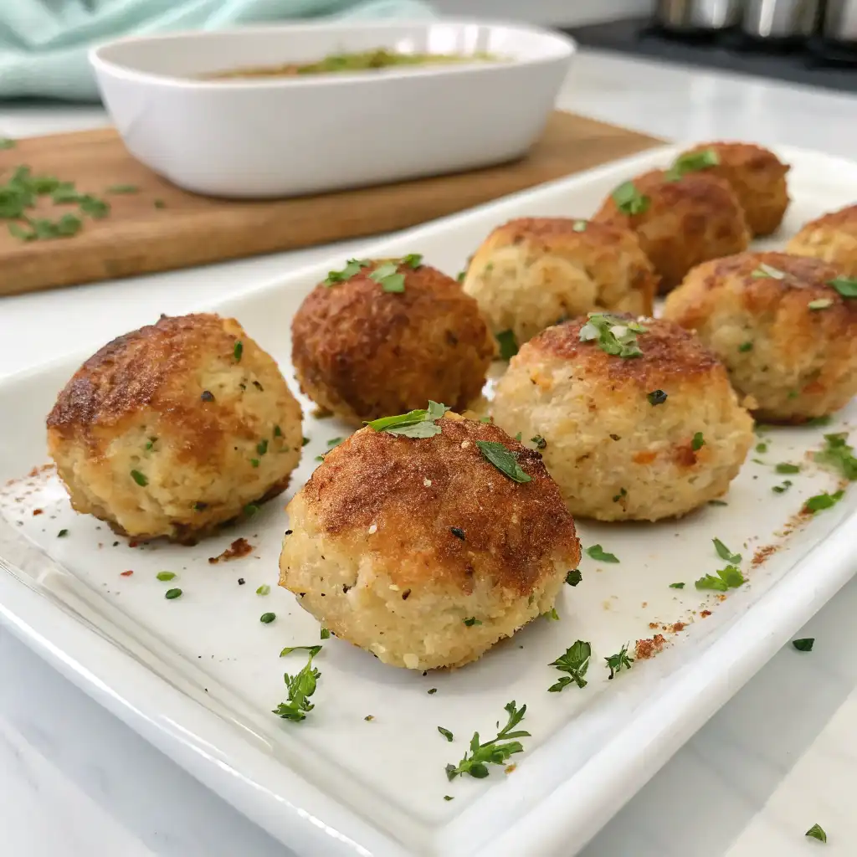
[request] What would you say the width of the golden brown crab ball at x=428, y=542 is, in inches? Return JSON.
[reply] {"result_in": 2.0}
